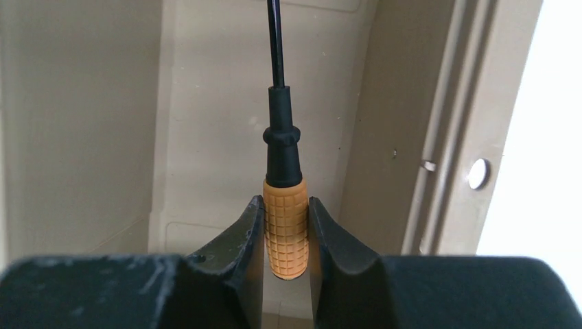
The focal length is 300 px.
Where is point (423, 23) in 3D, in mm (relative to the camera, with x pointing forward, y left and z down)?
(156, -68, -75)

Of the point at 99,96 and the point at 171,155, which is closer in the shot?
the point at 99,96

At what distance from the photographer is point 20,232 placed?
14.8cm

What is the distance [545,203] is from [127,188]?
40.9 cm

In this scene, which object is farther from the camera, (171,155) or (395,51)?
(171,155)

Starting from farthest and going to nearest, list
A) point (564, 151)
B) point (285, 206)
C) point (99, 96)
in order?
point (564, 151)
point (99, 96)
point (285, 206)

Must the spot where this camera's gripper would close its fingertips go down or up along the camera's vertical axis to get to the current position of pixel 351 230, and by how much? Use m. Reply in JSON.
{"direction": "down", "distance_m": 0.037}

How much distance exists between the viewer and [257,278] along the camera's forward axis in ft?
0.335

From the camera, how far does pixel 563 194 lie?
30.7 cm

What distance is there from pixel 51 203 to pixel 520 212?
40.5 cm

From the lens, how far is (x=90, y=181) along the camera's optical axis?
19.7 centimetres

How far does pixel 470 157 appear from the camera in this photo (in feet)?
0.411

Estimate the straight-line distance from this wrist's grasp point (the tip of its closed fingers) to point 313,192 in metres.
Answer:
0.152

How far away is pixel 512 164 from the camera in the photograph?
30.1 cm

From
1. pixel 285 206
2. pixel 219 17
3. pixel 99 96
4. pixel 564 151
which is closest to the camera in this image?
pixel 285 206

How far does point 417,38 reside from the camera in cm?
16.2

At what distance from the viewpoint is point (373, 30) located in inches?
10.37

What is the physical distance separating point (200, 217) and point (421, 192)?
0.233 m

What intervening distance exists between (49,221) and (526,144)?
401 mm

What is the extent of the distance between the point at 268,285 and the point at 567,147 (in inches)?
13.33

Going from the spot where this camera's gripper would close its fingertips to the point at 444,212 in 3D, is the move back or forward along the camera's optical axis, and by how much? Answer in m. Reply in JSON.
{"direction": "back", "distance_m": 0.019}

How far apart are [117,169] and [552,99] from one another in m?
0.403

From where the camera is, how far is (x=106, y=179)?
21.5 cm

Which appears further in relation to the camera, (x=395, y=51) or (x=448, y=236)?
(x=395, y=51)

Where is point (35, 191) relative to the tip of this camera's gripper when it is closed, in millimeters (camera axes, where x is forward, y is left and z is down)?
(5, 137, -4)

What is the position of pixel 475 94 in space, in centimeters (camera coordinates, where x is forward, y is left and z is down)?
(12.0, -7.4, -2.9)

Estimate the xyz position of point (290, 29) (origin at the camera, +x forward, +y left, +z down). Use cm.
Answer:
(27.2, 0.4, -12.7)
